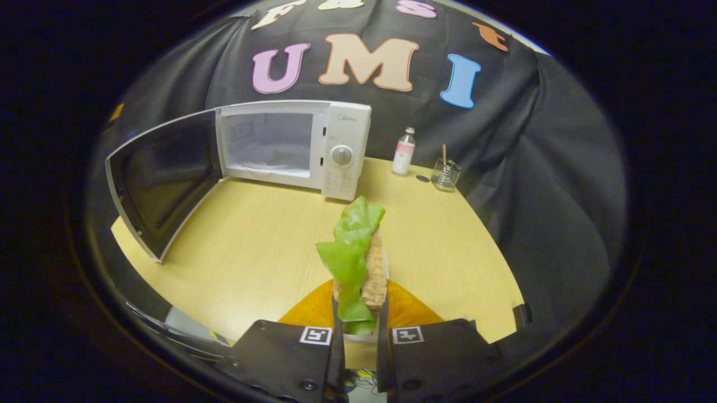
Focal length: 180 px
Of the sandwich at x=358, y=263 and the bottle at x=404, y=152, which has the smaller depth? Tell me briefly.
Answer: the sandwich
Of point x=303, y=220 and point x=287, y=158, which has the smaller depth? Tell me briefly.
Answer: point x=303, y=220
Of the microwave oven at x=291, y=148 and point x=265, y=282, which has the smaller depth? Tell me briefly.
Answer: point x=265, y=282
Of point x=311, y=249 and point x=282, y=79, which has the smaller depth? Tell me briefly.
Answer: point x=311, y=249
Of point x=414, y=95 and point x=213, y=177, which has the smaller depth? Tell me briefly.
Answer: point x=213, y=177
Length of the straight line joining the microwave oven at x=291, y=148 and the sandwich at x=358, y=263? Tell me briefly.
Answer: About 45.9 cm apart.
